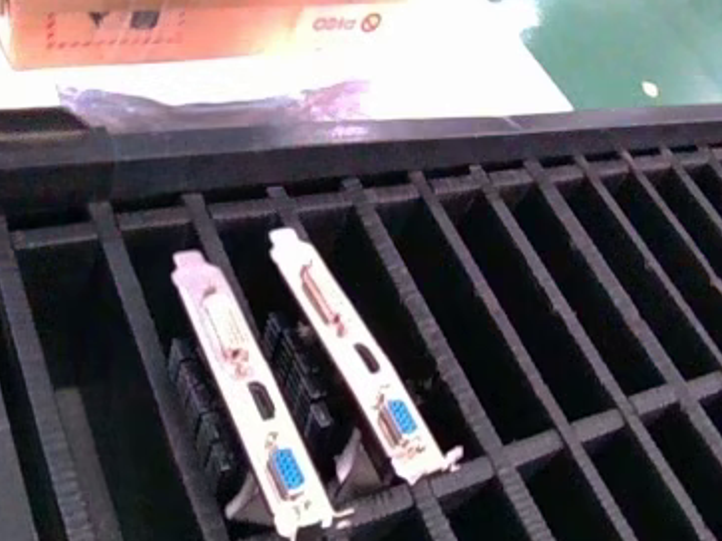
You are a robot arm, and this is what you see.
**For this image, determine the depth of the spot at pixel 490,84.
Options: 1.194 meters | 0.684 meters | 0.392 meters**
0.684 meters

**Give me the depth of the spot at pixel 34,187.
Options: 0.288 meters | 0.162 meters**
0.288 meters

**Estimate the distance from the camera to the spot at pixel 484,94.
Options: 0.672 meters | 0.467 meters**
0.672 meters

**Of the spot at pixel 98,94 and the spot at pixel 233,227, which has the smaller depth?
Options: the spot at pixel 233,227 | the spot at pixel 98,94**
the spot at pixel 233,227

